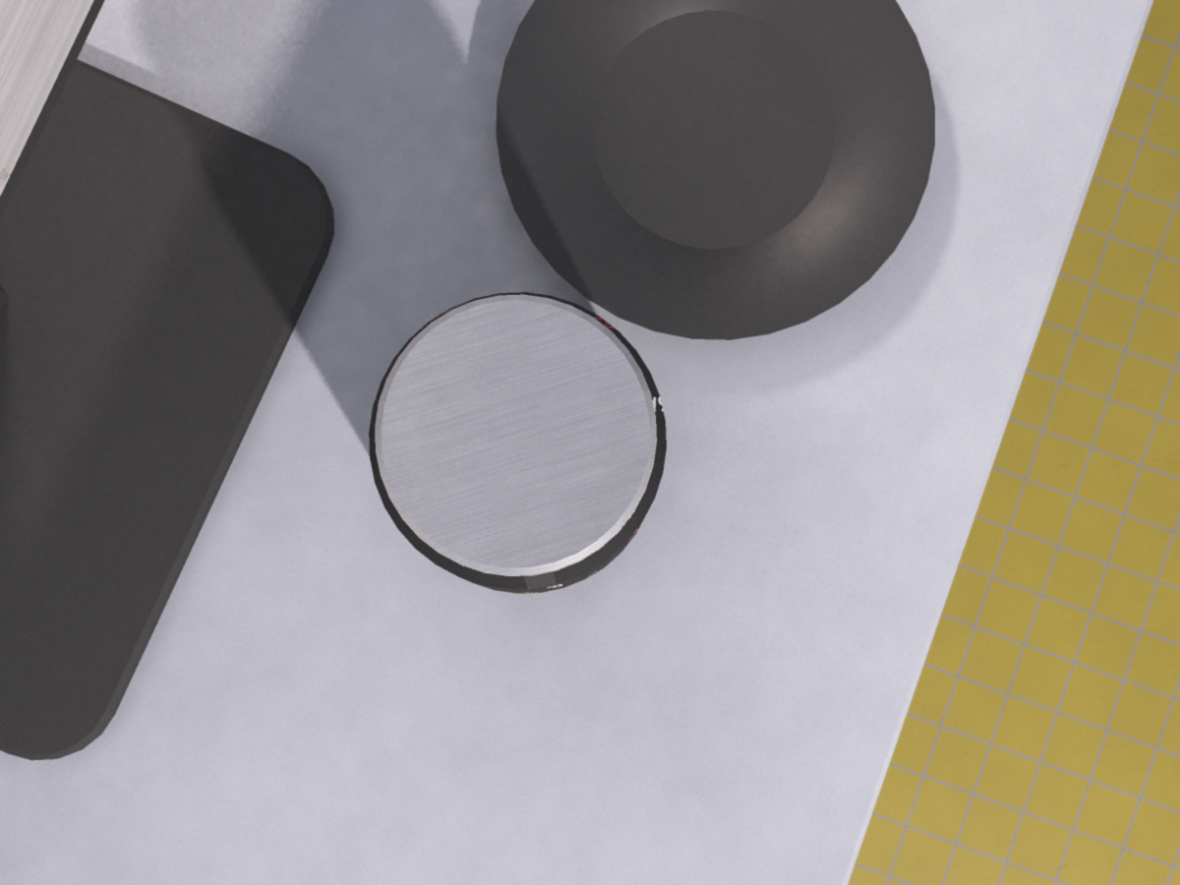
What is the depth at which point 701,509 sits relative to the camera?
2.430 feet

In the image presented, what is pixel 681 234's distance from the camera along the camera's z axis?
2.442 ft

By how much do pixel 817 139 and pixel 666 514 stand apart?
5.41 inches

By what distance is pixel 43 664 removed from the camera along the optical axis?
28.57 inches

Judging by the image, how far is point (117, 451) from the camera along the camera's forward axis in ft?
2.401

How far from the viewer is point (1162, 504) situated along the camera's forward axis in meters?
1.527

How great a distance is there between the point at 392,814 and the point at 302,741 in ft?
0.127

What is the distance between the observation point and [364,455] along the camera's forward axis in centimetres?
74.2

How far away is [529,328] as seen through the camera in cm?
63.3

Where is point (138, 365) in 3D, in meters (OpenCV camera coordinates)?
(-0.151, -0.026, 0.734)

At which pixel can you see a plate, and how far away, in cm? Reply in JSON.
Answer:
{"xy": [716, 153], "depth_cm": 74.7}

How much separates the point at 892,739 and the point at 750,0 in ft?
0.833

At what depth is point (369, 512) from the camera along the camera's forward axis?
74.0 centimetres

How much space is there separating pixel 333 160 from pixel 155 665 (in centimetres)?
18.0

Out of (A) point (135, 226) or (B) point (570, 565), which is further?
(A) point (135, 226)

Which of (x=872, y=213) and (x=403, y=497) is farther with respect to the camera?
(x=872, y=213)

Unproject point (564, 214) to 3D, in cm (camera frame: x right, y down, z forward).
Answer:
(-0.8, -7.6, 73.7)
